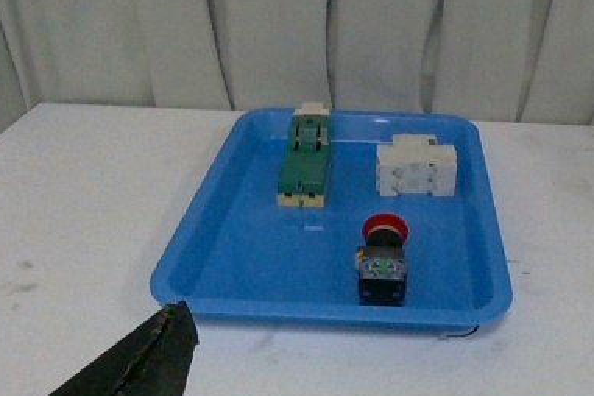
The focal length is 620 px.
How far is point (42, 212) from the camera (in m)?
0.569
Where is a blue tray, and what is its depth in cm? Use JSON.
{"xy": [247, 259], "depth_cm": 52.1}
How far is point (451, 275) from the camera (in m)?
0.510
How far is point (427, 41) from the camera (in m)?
0.693
